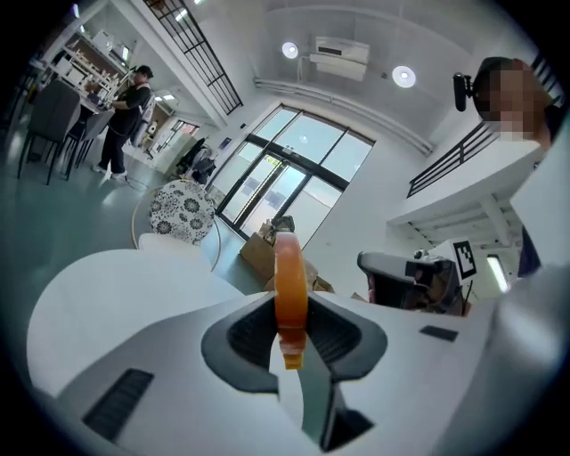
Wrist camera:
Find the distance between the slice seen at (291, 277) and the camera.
0.095 m
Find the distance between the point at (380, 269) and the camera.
0.149 m
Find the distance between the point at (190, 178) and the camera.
3.112 m
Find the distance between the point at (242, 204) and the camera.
3.564 m
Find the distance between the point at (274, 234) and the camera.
2.498 m
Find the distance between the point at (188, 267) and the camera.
0.340 m
